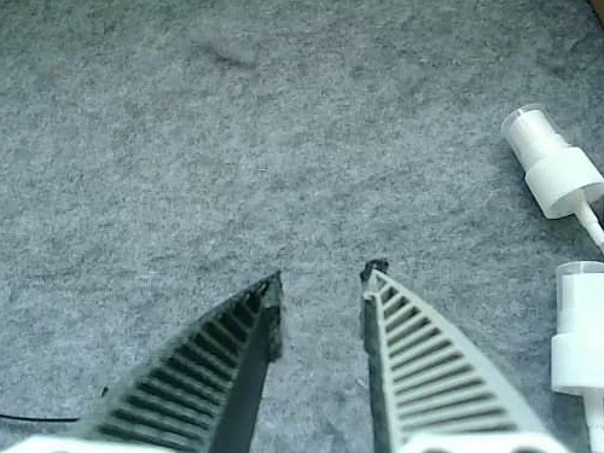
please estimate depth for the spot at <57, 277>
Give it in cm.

23.8 centimetres

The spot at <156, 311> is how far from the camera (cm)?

22.3 centimetres

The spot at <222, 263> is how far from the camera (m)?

0.226 metres

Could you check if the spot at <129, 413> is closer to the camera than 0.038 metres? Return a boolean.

False

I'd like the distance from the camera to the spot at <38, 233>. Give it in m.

0.249 metres

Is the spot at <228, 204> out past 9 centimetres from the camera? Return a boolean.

True

